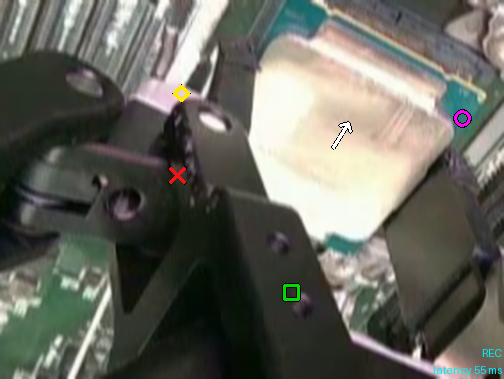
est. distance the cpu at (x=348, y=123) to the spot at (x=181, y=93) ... 3.6 cm
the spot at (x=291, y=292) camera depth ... 7.9 cm
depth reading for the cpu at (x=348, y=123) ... 14.1 cm
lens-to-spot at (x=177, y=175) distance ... 10.4 cm
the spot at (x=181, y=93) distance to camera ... 12.6 cm
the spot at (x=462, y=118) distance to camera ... 14.4 cm
